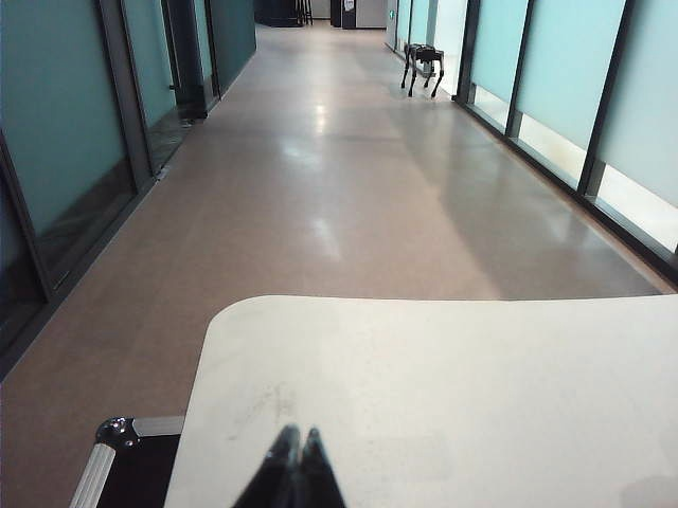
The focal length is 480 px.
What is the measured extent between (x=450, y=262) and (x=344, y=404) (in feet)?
5.35

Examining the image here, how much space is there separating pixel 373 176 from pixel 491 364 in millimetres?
2422

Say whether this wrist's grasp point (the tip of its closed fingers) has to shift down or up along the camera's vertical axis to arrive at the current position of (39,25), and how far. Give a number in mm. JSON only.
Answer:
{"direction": "up", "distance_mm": 763}

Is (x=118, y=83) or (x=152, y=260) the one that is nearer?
(x=152, y=260)

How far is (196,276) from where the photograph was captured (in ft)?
5.80

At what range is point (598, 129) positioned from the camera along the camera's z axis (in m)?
2.23

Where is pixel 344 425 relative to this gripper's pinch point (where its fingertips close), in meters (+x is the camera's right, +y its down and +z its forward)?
(0.007, 0.065, 0.197)

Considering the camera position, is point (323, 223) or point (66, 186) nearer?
point (66, 186)

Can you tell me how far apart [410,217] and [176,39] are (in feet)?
6.87

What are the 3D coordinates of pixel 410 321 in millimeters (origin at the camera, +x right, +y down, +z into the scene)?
(50, 53, 384)

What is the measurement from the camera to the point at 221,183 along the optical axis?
2.57m

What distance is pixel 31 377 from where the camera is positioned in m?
1.30

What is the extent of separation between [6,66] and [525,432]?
1.64 meters

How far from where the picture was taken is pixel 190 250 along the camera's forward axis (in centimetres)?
194.5

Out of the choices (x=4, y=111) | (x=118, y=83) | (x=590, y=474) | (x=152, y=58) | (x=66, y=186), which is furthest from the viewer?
(x=152, y=58)

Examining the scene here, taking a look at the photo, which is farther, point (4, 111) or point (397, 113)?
point (397, 113)

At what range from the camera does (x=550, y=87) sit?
265.6cm

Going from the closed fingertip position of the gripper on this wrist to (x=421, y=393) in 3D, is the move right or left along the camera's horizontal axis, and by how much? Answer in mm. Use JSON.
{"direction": "right", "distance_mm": 57}

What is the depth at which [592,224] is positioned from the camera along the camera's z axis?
2215mm

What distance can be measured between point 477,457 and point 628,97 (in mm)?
2210

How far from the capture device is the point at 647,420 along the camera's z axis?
30.4 centimetres

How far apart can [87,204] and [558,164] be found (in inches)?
91.46

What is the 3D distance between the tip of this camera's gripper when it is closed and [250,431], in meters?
0.21

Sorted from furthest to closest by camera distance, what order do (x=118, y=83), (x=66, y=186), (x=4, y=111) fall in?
(x=118, y=83), (x=66, y=186), (x=4, y=111)

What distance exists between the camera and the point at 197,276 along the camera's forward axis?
5.806 ft

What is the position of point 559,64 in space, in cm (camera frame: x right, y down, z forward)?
(111.5, -100.9, 254.5)

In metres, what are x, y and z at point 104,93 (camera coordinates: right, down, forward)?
(-0.995, -0.662, 1.977)
